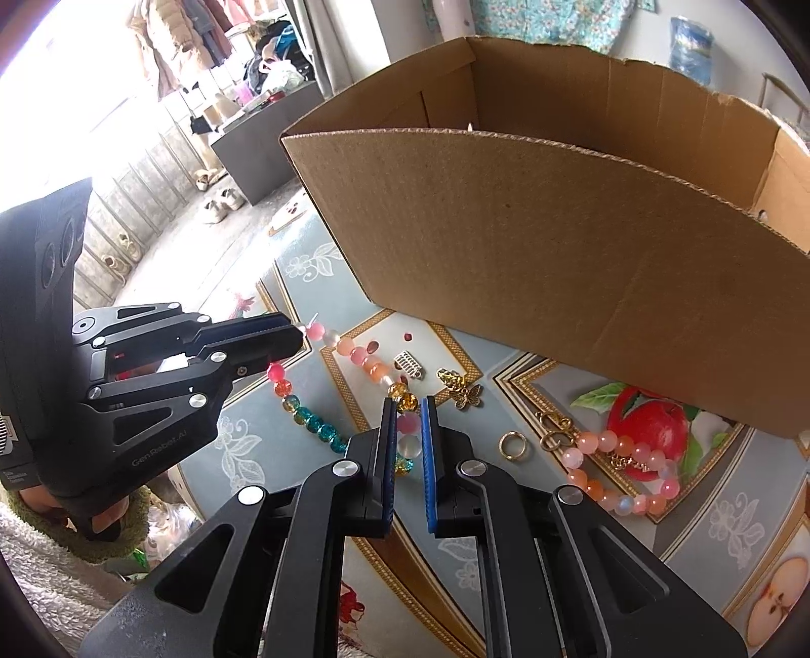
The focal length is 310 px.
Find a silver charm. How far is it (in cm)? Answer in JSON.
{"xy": [409, 364], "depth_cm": 17.3}
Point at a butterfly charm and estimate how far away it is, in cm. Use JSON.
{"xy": [462, 393], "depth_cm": 15.7}
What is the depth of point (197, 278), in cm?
109.2
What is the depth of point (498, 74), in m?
0.189
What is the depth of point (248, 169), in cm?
109.7
